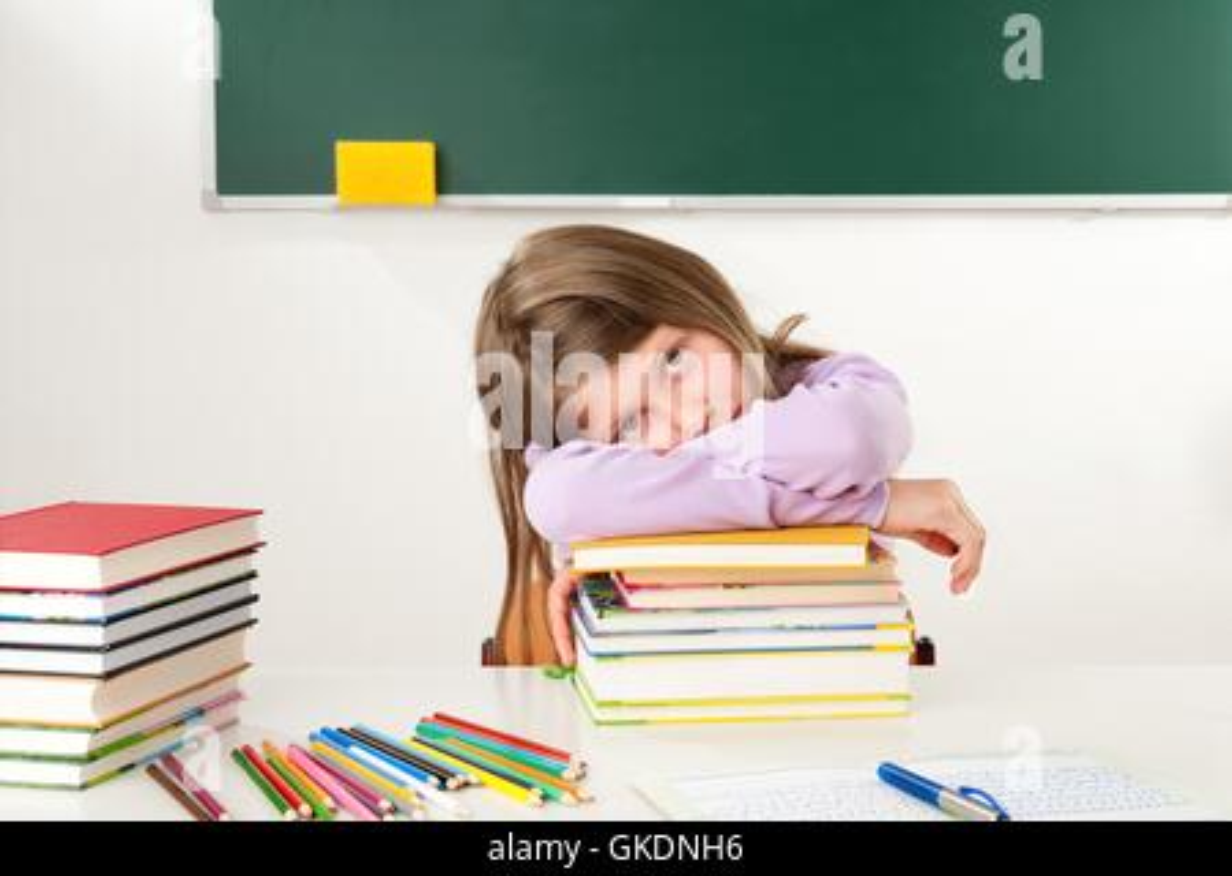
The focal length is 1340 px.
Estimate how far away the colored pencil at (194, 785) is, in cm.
82.8
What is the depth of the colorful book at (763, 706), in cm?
98.3
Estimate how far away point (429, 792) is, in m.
0.801
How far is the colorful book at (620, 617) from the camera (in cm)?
97.3
